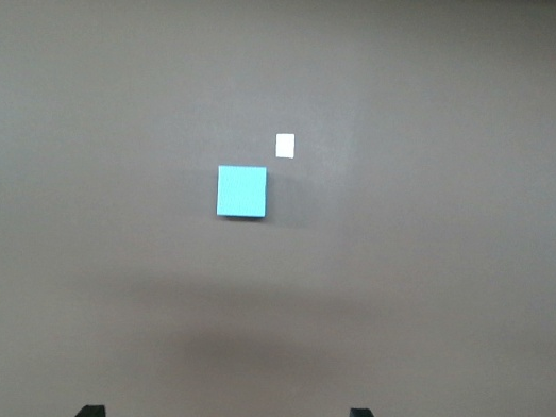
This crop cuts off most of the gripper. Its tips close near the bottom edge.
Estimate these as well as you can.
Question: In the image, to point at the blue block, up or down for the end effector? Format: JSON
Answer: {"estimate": "up"}

